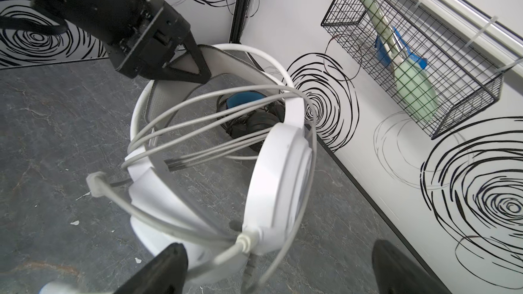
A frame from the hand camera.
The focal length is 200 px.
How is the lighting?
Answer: The scene is evenly and brightly lit, with some blur at the very bottom edge.
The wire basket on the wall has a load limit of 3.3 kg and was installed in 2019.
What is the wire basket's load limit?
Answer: 3.3 kg
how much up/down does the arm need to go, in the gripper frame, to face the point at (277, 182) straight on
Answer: up: 0.8 centimeters
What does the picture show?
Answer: A white, rounded object with pale curved bands is seen close up above a dark grey floor, with a black mechanical part at the upper left and a wire basket on a white wall decorated with black swirls.
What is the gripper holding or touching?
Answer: The dark fingers at the bottom edge don't clearly hold anything, though a white object with pale bands is right in front of them.
